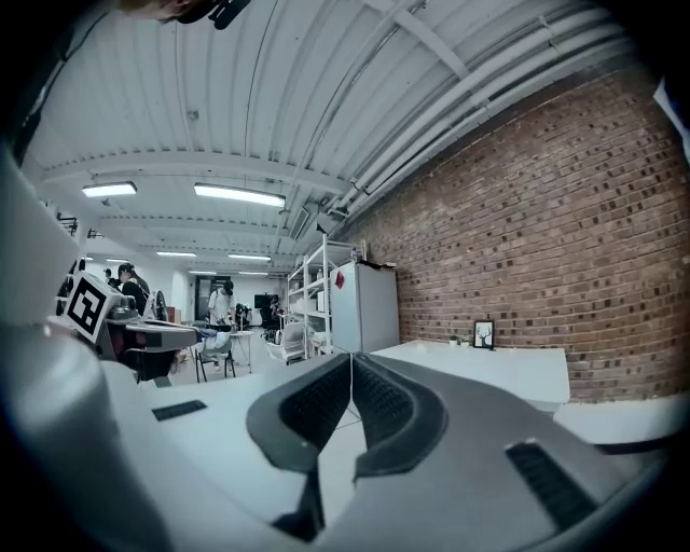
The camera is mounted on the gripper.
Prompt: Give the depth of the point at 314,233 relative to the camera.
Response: 10.7ft

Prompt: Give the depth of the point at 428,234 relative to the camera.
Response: 4.8ft

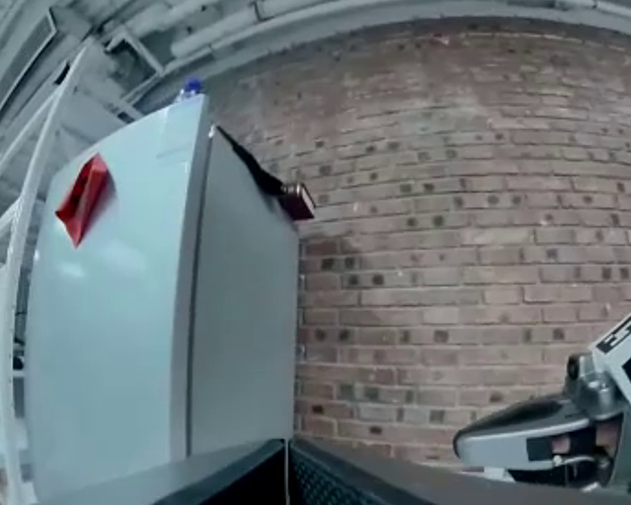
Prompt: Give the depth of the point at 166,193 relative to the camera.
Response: 1.2ft

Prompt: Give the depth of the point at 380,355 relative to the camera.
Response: 2.6ft

